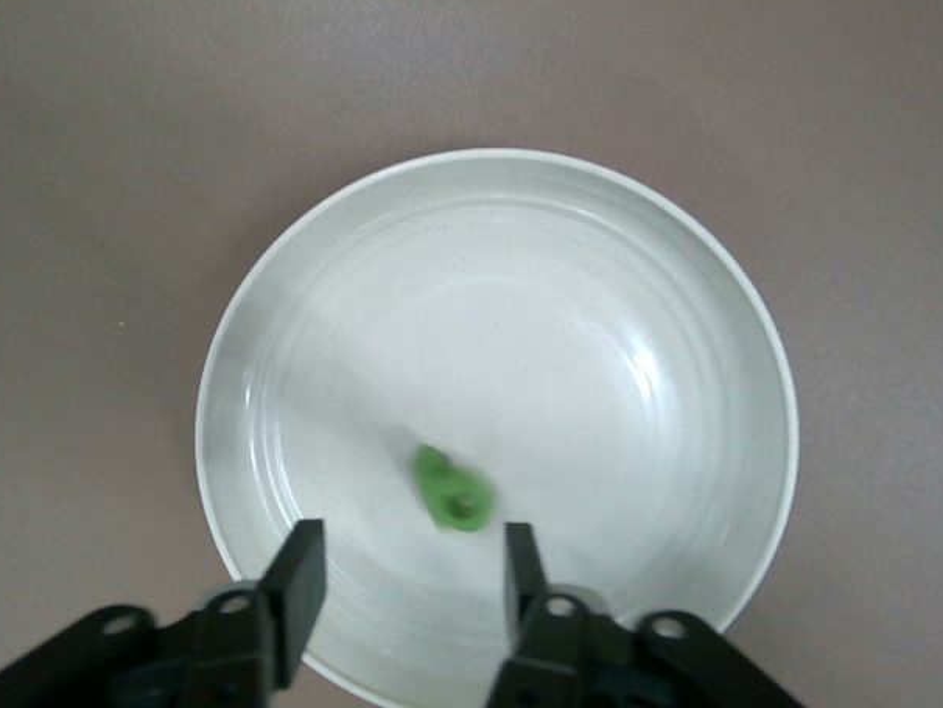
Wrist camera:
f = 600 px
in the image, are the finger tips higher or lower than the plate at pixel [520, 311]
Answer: Lower.
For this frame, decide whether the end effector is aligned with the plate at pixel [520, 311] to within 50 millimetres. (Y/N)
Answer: N.
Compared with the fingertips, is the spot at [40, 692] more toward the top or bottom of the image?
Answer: Bottom.
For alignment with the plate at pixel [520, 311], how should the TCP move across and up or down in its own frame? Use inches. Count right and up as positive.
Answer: [1.3, 2.5]
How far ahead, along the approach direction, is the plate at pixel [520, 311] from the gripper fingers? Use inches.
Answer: 2.2
